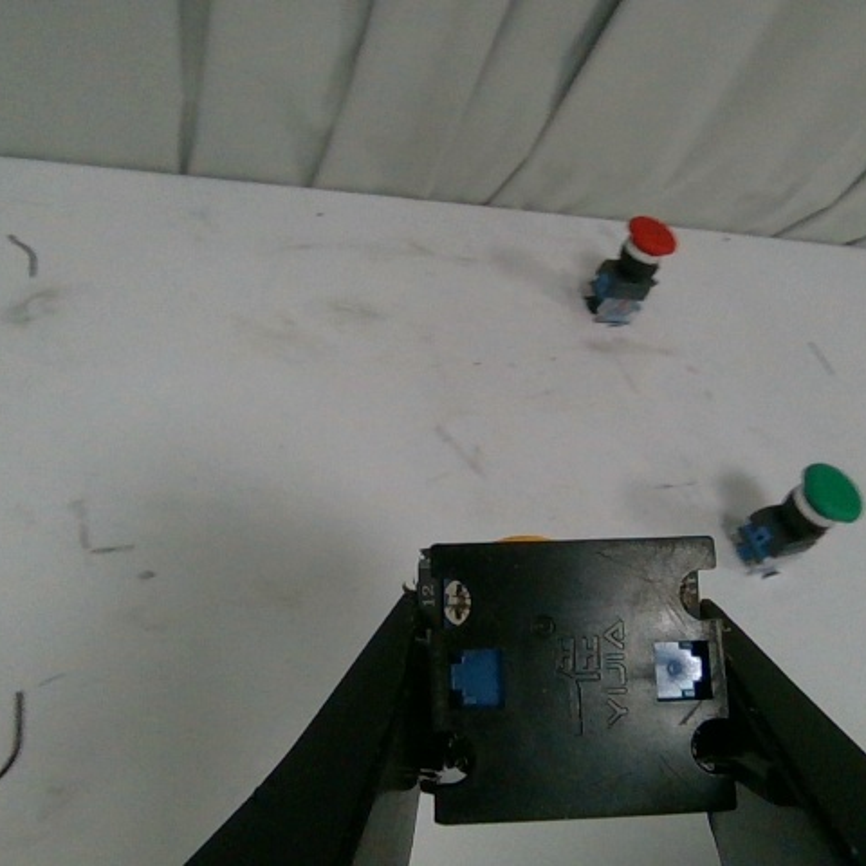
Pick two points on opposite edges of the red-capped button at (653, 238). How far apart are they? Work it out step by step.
Real span ≈ 3.5 cm
Edges: (633, 218), (668, 254)
Span in pixels = √((668 − 633)² + (254 − 218)²) = 50 px
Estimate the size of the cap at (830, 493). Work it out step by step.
Real span ≈ 3.8 cm
Edges: (806, 469), (856, 518)
Span in pixels = √((856 − 806)² + (518 − 469)²) = 70 px
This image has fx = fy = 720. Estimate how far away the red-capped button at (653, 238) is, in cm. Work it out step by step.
Depth = focal length × real span / span in pixels = 720 × 3.5 / 50 = 50.4 cm
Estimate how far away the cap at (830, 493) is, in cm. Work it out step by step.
Depth = focal length × real span / span in pixels = 720 × 3.8 / 70 = 39.1 cm
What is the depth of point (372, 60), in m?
0.426
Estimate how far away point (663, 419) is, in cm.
50.2
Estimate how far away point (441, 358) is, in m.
0.461
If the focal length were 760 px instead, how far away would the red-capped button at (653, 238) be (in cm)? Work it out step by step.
Depth = focal length × real span / span in pixels = 760 × 3.5 / 50 = 53.2 cm
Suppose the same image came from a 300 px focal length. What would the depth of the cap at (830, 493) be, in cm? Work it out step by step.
Depth = focal length × real span / span in pixels = 300 × 3.8 / 70 = 16.3 cm
